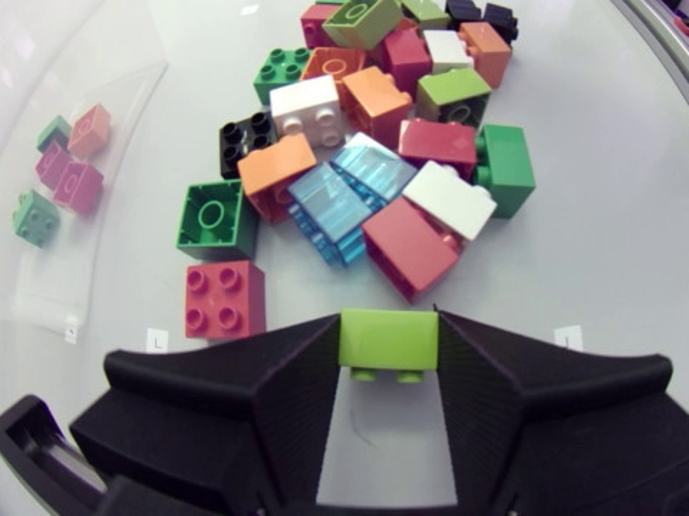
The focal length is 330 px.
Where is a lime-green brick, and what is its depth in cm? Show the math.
Pixel: (388, 344)
Endpoints: (387, 370), (389, 309)
Span in pixels = sqrt((389 - 387)^2 + (370 - 309)^2) = 61 px
True span: about 2.0 cm
Depth = focal length * true span / span in pixels = 330 * 2.0 / 61 = 10.8 cm
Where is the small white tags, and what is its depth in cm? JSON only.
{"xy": [157, 340], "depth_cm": 12.8}
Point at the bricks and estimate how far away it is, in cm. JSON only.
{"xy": [371, 129], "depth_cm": 14.2}
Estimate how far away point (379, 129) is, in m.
0.14
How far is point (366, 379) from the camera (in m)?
0.10
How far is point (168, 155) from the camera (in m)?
0.17
